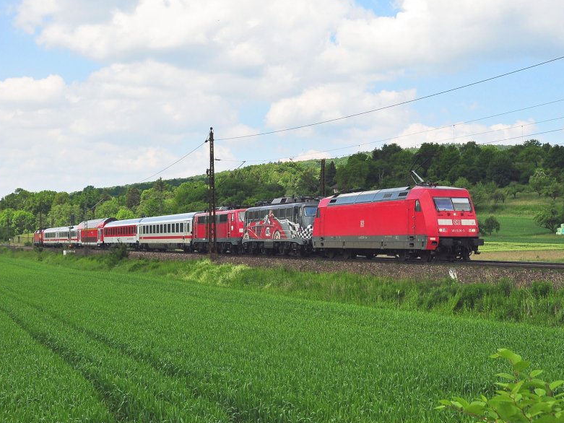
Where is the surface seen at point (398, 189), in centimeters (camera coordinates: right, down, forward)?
(600, -113, 2974)

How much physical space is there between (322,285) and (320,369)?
15.9 meters

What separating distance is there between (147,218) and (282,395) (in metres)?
62.1

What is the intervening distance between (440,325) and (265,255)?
96.6 ft

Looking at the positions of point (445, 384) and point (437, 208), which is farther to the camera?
point (437, 208)

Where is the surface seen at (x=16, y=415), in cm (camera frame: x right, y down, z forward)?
(-339, 261, 750)

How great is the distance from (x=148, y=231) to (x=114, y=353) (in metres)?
55.5

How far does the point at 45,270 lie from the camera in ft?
151

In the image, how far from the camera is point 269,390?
832cm

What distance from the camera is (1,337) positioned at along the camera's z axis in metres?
14.0

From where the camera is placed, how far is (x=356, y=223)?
32112mm

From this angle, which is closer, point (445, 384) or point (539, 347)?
point (445, 384)

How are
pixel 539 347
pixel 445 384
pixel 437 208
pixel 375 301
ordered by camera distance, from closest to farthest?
pixel 445 384 < pixel 539 347 < pixel 375 301 < pixel 437 208

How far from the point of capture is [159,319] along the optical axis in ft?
54.7

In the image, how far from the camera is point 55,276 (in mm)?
37795

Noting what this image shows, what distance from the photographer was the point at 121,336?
13654mm

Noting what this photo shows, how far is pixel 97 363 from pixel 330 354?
4310 mm

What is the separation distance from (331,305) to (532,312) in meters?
6.51

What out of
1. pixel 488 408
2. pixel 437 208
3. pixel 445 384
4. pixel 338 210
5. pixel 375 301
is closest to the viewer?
pixel 488 408

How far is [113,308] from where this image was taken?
19.6 metres

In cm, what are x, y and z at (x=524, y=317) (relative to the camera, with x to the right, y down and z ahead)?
(724, 316, 1728)

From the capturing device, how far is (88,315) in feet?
58.4
